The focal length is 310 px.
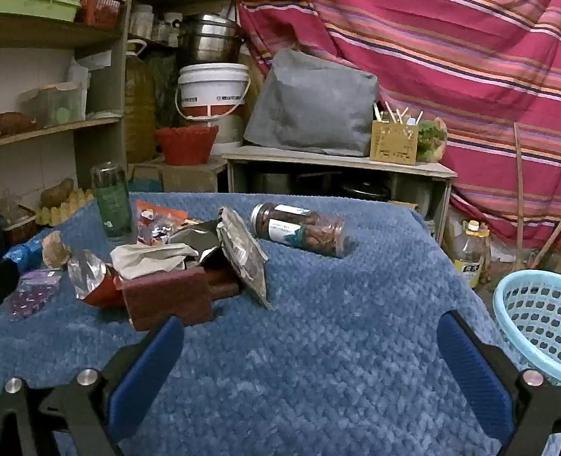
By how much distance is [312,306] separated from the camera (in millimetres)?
317

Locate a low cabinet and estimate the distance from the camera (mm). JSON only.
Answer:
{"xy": [337, 174], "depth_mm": 1084}

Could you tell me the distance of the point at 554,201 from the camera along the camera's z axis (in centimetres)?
112.1

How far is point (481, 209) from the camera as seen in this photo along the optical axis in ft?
4.060

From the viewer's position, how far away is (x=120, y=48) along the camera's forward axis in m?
0.781

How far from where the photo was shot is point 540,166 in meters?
1.093

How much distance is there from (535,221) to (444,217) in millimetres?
817

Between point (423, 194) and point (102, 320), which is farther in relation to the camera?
point (423, 194)

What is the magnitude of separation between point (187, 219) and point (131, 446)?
1.265ft

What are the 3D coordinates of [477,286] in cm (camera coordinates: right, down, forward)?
(89.3, 27.8, 117.8)

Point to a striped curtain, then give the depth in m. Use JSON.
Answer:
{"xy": [407, 21], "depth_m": 1.007}

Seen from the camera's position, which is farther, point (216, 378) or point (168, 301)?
point (168, 301)

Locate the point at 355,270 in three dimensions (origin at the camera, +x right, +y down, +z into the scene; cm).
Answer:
(9.5, 5.5, 38.4)

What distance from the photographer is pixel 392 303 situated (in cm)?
31.3

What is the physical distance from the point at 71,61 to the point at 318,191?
1.069 m

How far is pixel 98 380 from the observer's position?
0.065 meters

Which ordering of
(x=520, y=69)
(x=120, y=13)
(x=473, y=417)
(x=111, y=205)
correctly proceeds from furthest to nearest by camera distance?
(x=520, y=69)
(x=120, y=13)
(x=111, y=205)
(x=473, y=417)

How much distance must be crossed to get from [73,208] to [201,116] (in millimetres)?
590

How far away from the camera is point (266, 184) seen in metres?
1.099
